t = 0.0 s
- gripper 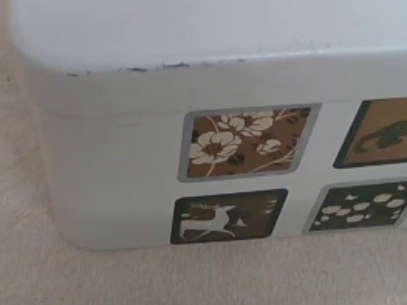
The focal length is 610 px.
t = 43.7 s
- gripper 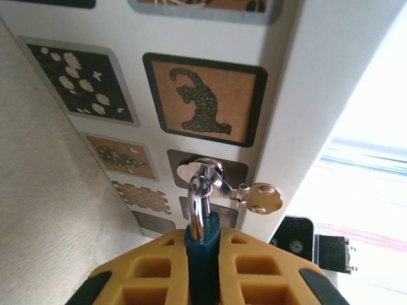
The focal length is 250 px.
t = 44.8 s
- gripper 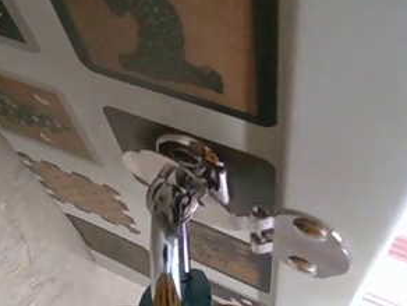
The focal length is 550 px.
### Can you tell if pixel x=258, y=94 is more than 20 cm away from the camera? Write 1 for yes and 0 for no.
0

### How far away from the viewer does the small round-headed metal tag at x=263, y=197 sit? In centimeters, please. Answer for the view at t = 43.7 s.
It's roughly 8.1 cm from the lens.

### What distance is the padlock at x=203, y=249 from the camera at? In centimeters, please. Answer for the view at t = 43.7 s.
About 7.1 cm from the camera.

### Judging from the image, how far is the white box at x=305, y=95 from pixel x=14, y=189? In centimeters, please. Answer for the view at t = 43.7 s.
Approximately 8.4 cm.

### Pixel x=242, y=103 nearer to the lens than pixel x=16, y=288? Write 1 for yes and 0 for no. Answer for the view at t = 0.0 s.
1

